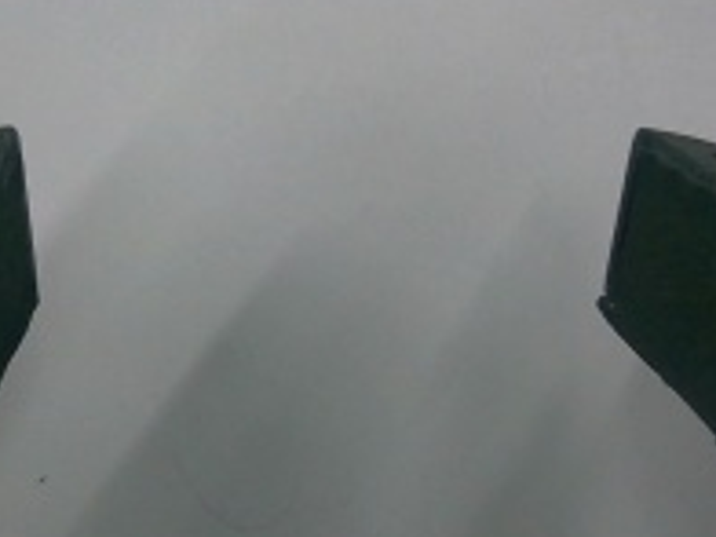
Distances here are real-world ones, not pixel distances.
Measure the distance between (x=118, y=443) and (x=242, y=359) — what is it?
2.2cm

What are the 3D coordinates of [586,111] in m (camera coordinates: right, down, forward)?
(0.039, -0.027, 0.140)

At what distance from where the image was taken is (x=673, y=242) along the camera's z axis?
3.68 inches

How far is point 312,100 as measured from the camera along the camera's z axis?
0.472ft

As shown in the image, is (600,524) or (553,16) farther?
(553,16)

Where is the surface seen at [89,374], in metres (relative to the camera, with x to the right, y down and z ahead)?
(-0.043, 0.017, 0.123)

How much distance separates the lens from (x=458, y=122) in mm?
140

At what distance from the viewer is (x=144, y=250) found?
0.433ft

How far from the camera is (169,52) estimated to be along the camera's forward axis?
150mm

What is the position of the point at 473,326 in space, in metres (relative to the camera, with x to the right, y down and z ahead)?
(0.017, 0.009, 0.125)

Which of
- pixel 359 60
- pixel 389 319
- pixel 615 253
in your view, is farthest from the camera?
pixel 359 60

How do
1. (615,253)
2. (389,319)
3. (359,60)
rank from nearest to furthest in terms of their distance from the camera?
(615,253) < (389,319) < (359,60)

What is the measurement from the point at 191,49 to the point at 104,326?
0.058 metres

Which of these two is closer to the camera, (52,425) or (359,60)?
(52,425)

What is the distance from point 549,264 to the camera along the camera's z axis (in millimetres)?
129

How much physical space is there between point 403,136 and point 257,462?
60mm

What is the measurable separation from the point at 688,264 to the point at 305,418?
5.7 centimetres

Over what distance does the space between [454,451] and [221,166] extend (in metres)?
0.062

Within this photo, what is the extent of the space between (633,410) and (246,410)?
56 mm

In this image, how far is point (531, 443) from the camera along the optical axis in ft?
0.384

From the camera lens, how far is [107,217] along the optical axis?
0.135m

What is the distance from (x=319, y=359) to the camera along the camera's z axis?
12.3 cm
